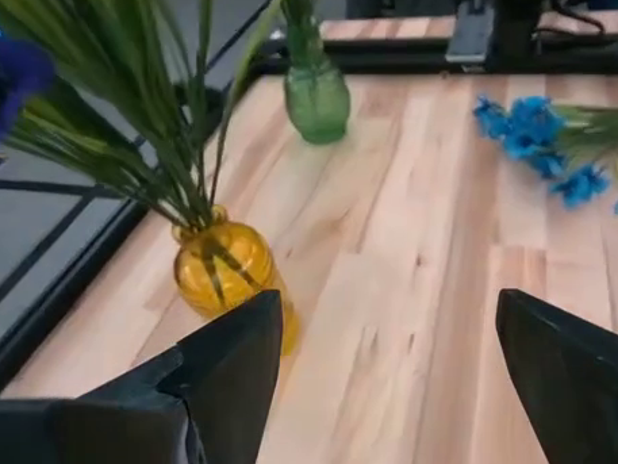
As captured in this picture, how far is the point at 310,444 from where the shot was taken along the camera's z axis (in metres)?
0.285

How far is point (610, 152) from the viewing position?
0.410 meters

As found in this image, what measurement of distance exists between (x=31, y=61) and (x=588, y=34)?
0.632 m

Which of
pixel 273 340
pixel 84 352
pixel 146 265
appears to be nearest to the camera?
pixel 273 340

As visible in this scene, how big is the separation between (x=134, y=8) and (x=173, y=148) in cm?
6.1

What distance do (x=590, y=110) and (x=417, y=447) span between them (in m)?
0.381

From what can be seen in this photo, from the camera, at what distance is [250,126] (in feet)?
1.908

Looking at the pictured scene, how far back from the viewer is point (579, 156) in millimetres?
404

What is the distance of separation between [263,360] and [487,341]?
26.1cm

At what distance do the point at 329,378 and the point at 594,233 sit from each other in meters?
0.252

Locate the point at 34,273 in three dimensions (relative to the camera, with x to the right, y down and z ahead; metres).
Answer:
(-1.084, 0.167, 1.829)

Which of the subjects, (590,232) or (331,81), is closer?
(590,232)

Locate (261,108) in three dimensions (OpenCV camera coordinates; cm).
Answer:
(-6.3, -16.8, 60.7)

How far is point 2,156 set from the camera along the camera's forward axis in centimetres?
257.9

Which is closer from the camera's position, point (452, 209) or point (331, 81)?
point (452, 209)

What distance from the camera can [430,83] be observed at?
1.869ft

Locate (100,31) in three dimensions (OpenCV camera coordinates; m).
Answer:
(-0.066, -0.064, 0.146)

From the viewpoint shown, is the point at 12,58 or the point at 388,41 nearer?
the point at 12,58

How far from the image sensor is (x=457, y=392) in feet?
0.936

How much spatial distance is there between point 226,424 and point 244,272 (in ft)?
0.695

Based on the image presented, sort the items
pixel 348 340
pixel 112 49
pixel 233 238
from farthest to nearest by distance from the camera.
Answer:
pixel 348 340
pixel 233 238
pixel 112 49

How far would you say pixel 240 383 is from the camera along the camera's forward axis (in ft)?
0.259

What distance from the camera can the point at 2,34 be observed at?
13.0 centimetres
